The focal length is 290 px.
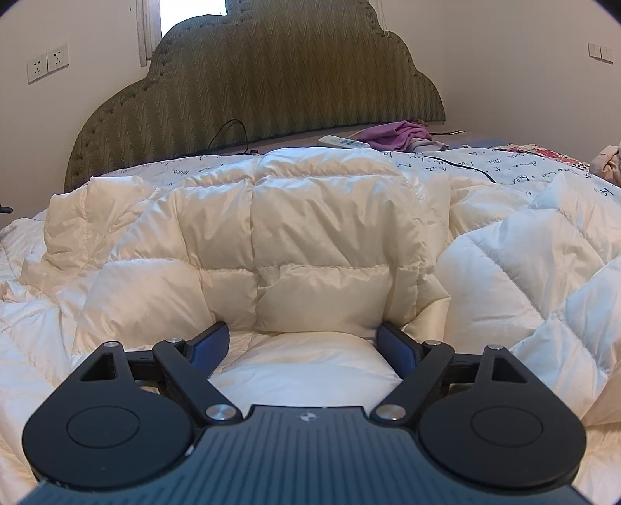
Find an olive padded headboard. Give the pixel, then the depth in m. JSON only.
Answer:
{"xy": [264, 89], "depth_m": 0.980}

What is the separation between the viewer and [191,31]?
72.5cm

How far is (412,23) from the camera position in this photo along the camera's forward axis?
124.1 centimetres

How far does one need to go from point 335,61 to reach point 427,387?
54.80 inches

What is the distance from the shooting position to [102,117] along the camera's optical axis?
697 mm

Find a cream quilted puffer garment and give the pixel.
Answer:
[318, 249]

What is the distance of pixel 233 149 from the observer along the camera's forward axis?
991 millimetres

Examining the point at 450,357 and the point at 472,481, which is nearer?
the point at 472,481

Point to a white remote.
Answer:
(344, 143)

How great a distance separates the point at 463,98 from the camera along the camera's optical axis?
1.537 metres

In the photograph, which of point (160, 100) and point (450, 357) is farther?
point (160, 100)

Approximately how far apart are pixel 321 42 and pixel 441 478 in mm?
1390

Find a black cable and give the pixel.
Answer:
[461, 166]

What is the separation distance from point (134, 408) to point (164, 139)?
3.394 ft

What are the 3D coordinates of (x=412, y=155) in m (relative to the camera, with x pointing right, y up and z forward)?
(0.202, 0.203, 0.508)

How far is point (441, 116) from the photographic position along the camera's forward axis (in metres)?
1.677

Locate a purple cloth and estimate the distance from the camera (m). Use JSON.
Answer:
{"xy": [395, 135], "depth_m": 0.775}

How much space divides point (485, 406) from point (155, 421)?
74 millimetres

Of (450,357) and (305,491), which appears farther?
(450,357)

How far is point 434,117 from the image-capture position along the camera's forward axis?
1.631 meters

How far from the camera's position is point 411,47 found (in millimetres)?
1312

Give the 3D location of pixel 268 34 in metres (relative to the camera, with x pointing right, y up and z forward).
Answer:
(-0.157, 0.891, 0.875)
